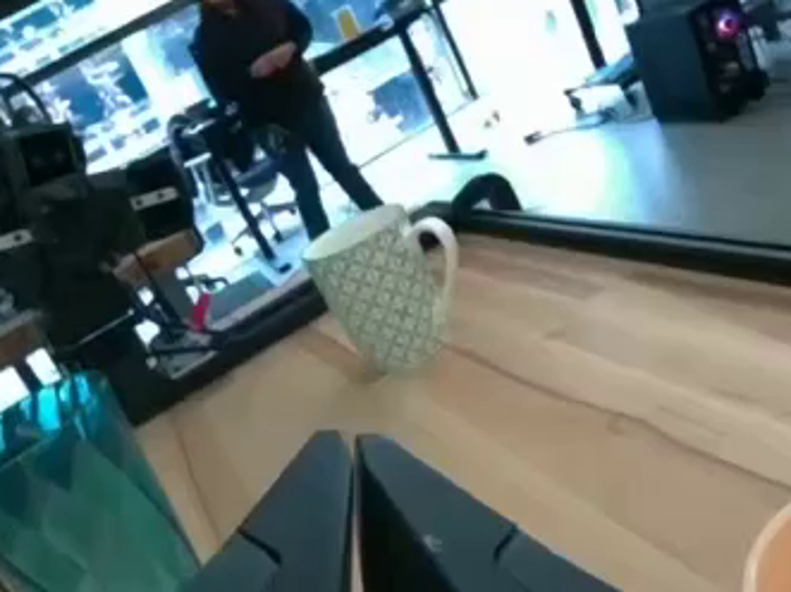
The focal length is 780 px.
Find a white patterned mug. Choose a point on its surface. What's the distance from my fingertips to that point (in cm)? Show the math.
Where the fingertips would meet: at (371, 465), depth ~ 10.9 cm
White patterned mug: at (385, 297), depth ~ 55.7 cm
Ahead = object depth - fingertip depth = 55.7 - 10.9 = 44.8 cm
Right of the fingertips ~ 5.3 cm
Down from the fingertips ~ -4.4 cm
Distance = sqrt(ahead**2 + right**2 + down**2) = sqrt(44.8**2 + 5.3**2 + (-4.4)**2) = 45.3 cm
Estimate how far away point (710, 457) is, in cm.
35.1
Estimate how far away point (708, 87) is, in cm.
325.3
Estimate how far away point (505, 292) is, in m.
0.62
